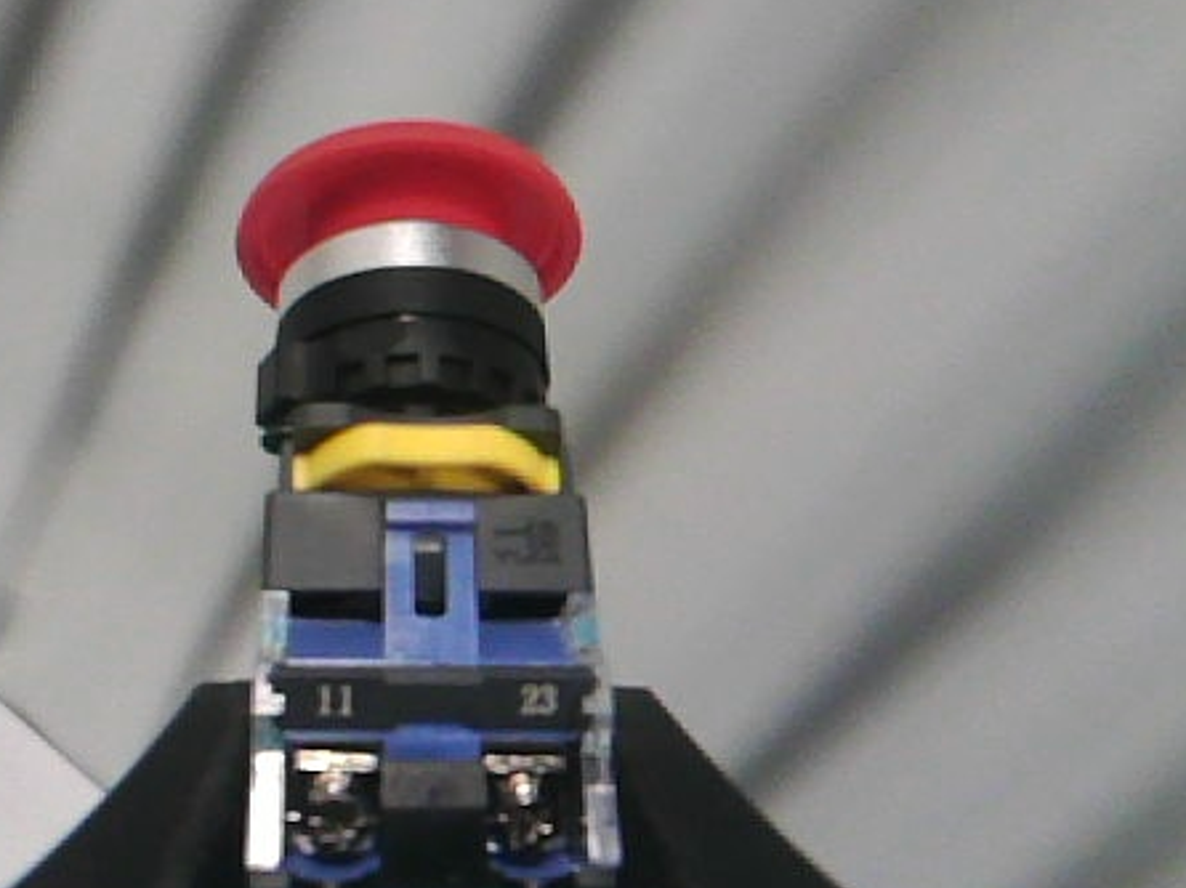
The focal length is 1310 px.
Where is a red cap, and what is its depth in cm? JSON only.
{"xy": [450, 174], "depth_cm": 12.6}
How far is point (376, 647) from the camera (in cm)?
10.7
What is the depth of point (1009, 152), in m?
0.391
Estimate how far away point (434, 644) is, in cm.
10.6
